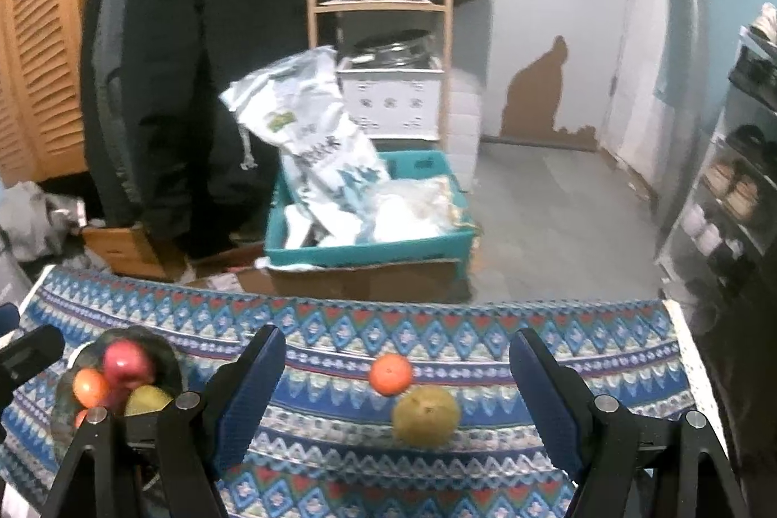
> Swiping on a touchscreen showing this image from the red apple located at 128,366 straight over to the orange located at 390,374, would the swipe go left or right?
right
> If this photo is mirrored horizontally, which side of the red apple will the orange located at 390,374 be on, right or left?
left
